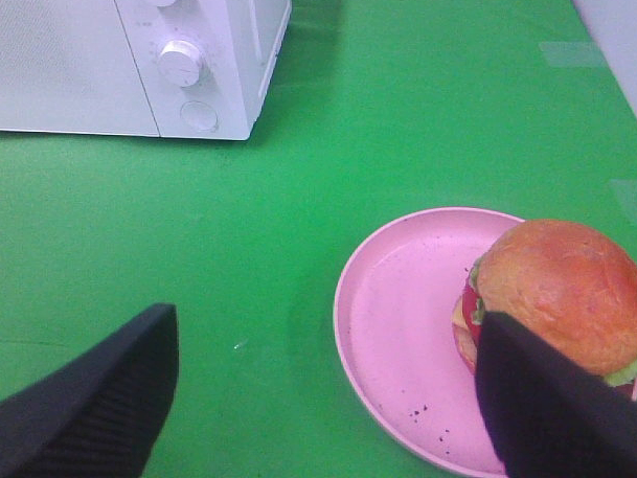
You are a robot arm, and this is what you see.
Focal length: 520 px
Quick check: the pink plate located at <401, 321> or the burger located at <565, 286>, which is closer to the claw? The burger.
